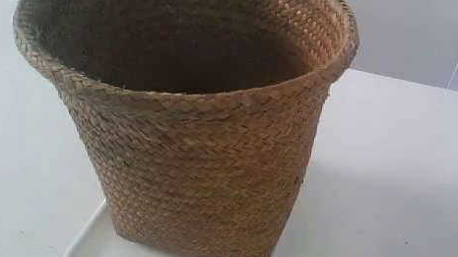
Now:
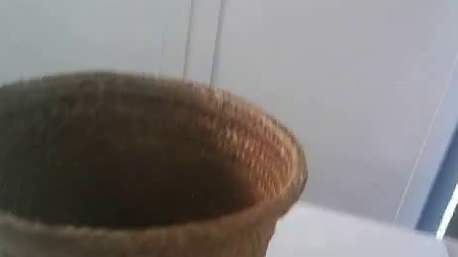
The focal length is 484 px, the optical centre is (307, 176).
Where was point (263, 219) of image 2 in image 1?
[317, 83]
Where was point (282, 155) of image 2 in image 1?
[333, 22]
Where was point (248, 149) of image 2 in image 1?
[300, 17]
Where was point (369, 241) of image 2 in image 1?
[419, 106]
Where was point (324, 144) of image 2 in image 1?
[378, 7]
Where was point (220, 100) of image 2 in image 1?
out of view
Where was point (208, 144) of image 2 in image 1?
[262, 12]
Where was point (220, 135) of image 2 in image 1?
[272, 4]
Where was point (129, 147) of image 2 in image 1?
[189, 17]
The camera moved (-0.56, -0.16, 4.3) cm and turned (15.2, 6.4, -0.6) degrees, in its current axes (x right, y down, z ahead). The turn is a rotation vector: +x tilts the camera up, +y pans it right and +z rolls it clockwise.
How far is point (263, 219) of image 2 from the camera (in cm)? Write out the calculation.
Match in image 1: (317, 83)
Lens distortion: small
With the camera's turn undone = (317, 83) rotated by (-15.2, -6.4, 0.6) degrees = (263, 212)
Parallax in y = 212 - 219 = -7 px, too small to triangulate
Estimated depth ≈ 31.9 cm
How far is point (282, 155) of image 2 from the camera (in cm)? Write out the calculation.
Match in image 1: (333, 22)
Lens distortion: small
With the camera's turn undone = (333, 22) rotated by (-15.2, -6.4, 0.6) degrees = (279, 155)
Parallax in x = 279 - 282 = -3 px, too small to triangulate
Estimated depth ≈ 42.5 cm
